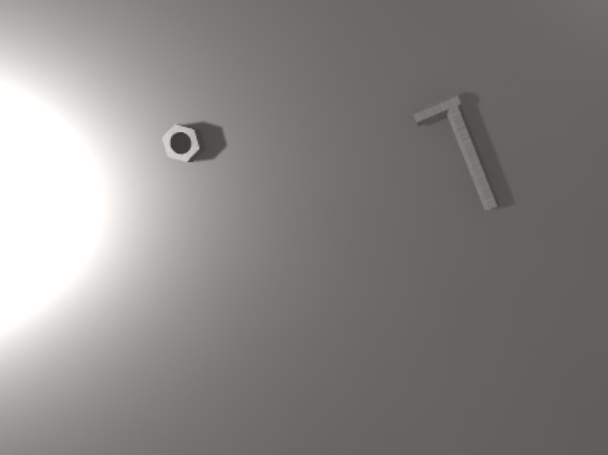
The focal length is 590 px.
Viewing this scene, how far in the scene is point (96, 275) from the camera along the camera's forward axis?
0.322 metres

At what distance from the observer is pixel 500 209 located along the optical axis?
27.5 cm

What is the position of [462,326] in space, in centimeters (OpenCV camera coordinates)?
(8.0, 5.0, 28.6)

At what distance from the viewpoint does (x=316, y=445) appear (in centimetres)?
31.1

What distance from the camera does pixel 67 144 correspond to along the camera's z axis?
31.5cm

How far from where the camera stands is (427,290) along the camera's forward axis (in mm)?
288

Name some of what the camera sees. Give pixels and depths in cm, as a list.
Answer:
- hex key (464, 142): 26.8 cm
- nut (173, 142): 29.9 cm

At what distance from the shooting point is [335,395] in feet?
1.000

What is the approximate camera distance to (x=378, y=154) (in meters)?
0.284

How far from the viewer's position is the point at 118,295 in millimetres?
321
